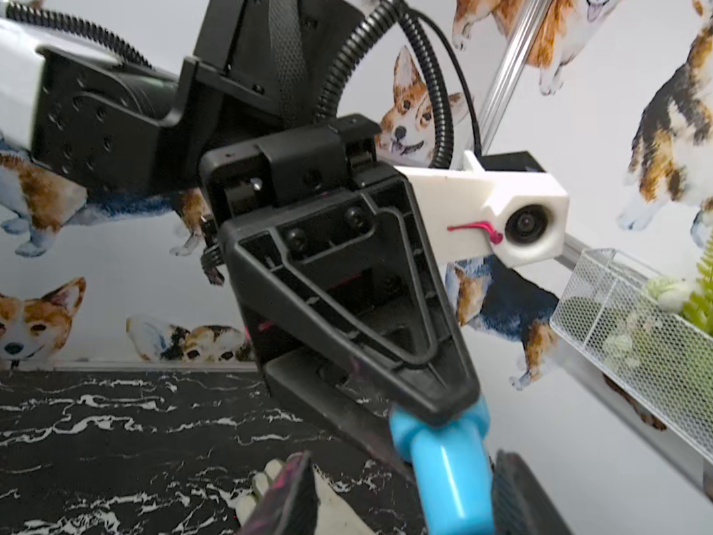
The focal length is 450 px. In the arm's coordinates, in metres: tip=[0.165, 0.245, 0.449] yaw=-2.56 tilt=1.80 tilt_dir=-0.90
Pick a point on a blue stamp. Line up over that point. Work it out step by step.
Blue stamp: pixel (448, 499)
Where the gripper would land: below the picture
Gap right in the picture ≈ 0.011 m
Gap up in the picture ≈ 0.005 m
Picture right, in the arm's axes = (cos(yaw), sin(yaw)) = (cos(-2.56), sin(-2.56)) = (-0.836, -0.549)
Picture up, in the arm's axes = (-sin(yaw), cos(yaw)) = (0.549, -0.836)
Move = gap right · picture right + gap up · picture up = 0.011 · (-0.836, -0.549) + 0.005 · (0.549, -0.836) = (-0.006, -0.010) m
Goal = tip + move = (0.165, 0.245) + (-0.006, -0.010) = (0.159, 0.235) m
Length of the move = √((-0.006)² + (-0.010)²) = 0.012 m
Lined up to begin with (within 0.02 m)? 0.012 < 0.02, so yes
